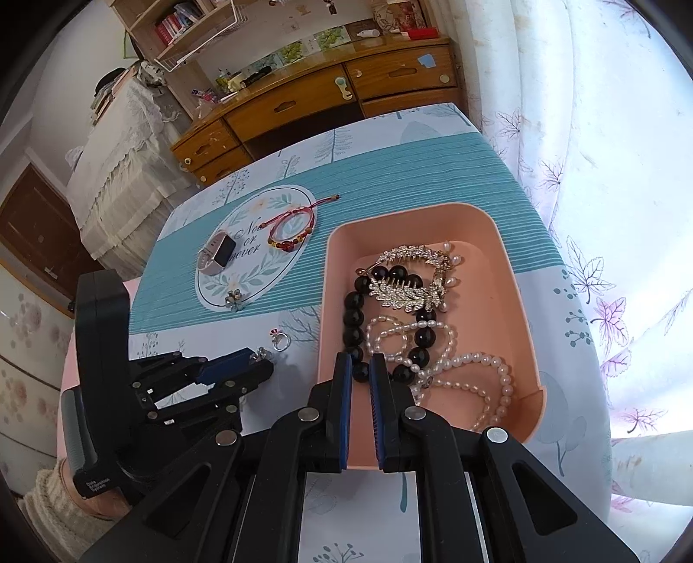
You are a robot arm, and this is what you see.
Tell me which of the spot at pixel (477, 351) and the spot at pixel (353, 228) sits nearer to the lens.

the spot at pixel (477, 351)

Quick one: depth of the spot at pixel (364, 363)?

about 19.1 cm

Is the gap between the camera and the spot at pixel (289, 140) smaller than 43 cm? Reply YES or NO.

NO

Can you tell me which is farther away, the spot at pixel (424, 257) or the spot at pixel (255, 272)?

the spot at pixel (255, 272)

